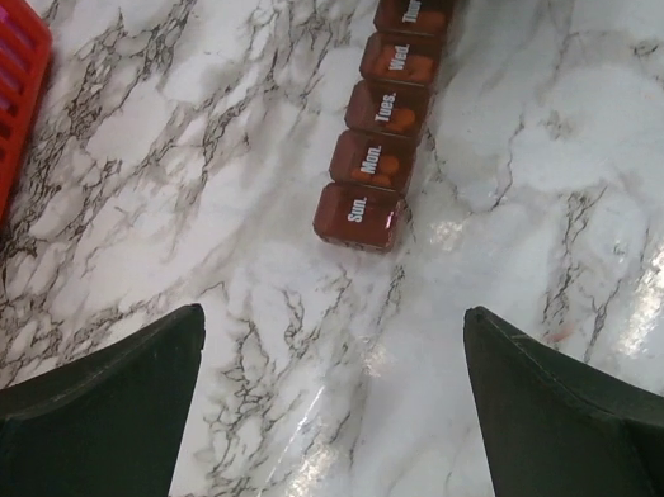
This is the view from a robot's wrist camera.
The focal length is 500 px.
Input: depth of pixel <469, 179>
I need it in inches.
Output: Its depth is about 10.0 in.
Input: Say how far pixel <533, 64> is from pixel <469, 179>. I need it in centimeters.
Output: Approximately 7.3 cm.
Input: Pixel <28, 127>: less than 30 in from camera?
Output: Yes.
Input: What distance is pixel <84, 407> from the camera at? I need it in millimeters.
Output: 86 mm.
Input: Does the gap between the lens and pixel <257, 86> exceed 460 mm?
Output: No.
